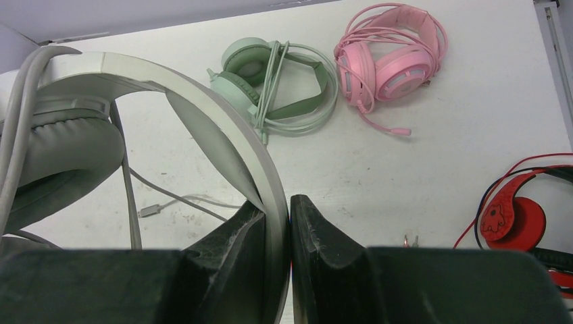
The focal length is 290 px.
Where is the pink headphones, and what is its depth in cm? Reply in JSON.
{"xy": [382, 80], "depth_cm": 45.3}
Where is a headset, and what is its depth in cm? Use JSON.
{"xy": [253, 57], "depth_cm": 51.7}
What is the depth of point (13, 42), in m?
0.714
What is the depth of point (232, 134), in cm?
11.8
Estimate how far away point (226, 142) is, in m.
0.123
